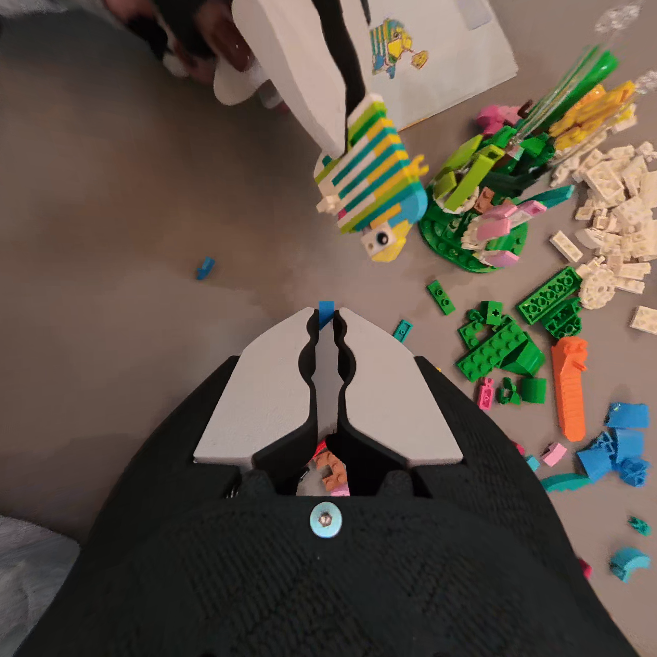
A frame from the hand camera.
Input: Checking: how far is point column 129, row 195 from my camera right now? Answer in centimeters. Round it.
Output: Approximately 17 centimeters.
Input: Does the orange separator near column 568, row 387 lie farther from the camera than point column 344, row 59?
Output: Yes.
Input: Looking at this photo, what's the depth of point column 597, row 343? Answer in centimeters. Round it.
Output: Approximately 20 centimeters.
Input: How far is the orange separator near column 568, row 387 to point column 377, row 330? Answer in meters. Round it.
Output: Approximately 0.17 meters.
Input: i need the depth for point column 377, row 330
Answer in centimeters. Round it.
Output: Approximately 11 centimeters.
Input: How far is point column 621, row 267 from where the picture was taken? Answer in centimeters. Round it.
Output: Approximately 19 centimeters.
